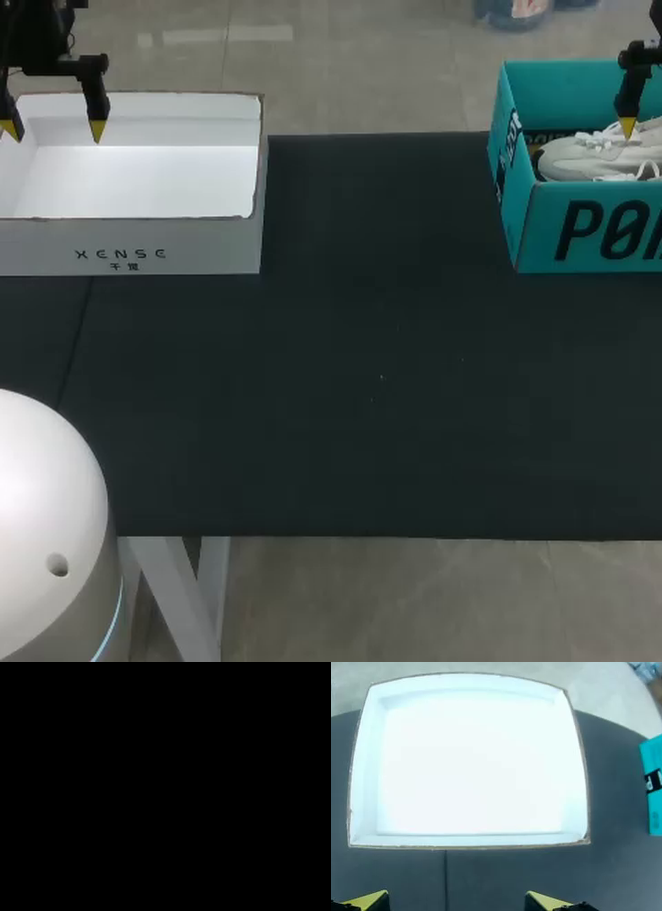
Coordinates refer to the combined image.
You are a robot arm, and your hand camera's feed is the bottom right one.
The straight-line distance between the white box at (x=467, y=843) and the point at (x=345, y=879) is 29.4 cm.
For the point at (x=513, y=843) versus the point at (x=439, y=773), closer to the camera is the point at (x=513, y=843).
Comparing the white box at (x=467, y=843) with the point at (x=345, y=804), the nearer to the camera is the white box at (x=467, y=843).
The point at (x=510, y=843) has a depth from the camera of 25.3 cm.
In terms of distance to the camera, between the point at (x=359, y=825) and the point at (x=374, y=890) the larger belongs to the point at (x=374, y=890).
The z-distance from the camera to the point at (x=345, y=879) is 26.6 cm.
